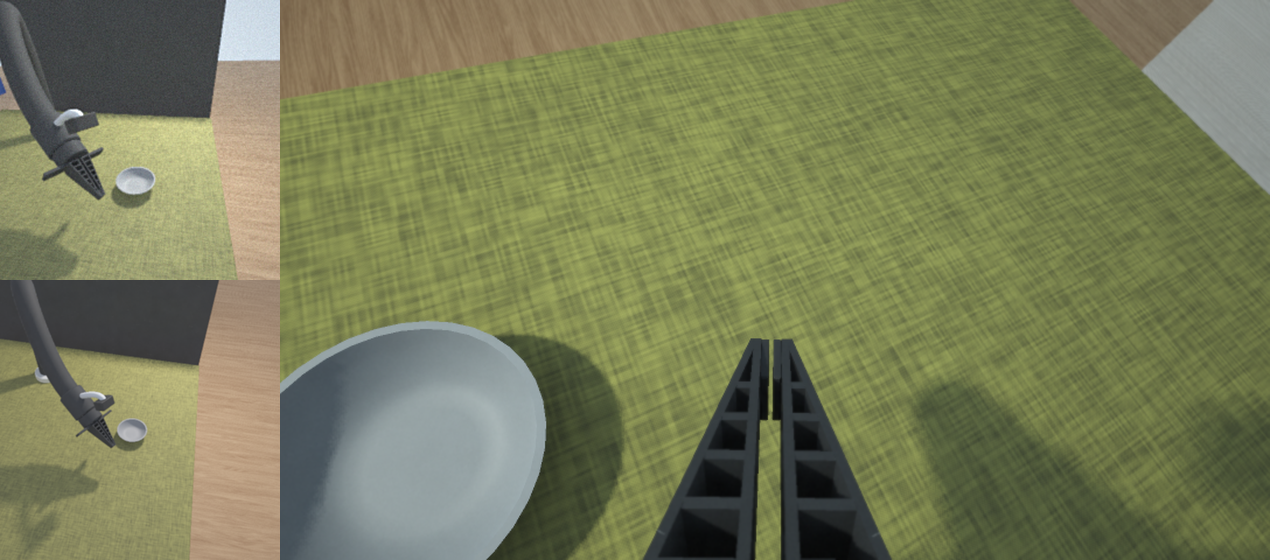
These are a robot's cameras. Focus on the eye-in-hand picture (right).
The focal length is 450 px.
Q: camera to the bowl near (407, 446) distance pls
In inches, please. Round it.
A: about 6 in
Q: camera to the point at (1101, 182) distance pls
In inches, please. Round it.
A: about 11 in
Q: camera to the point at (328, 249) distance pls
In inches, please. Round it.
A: about 8 in
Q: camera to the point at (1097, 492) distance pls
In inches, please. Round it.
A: about 8 in
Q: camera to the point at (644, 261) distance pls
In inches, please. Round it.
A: about 8 in
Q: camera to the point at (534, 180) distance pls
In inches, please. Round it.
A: about 9 in
